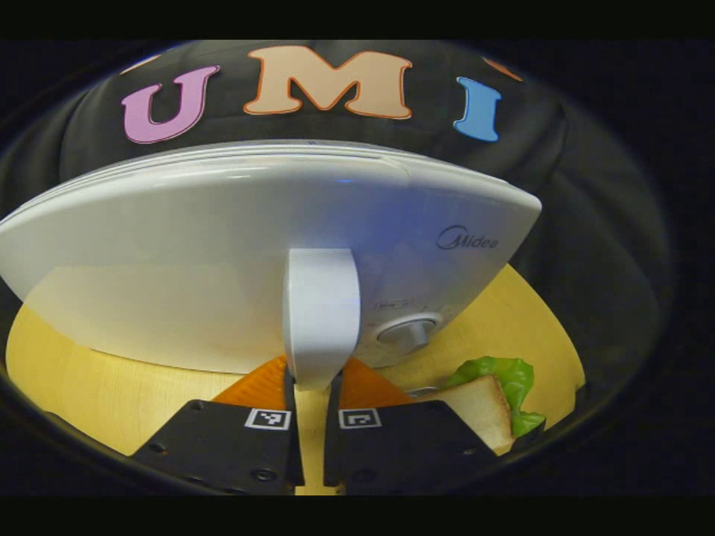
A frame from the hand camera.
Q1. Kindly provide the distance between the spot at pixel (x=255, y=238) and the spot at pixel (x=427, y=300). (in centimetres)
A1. ~9.8 centimeters.

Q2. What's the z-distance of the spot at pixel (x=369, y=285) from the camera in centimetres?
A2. ~10.9 centimeters.

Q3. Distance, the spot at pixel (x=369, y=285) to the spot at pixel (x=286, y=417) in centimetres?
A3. ~7.3 centimeters.

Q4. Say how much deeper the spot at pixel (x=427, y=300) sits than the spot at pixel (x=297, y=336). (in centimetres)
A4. ~5.5 centimeters.

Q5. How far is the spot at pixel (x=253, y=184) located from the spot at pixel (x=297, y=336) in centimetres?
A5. ~5.8 centimeters.

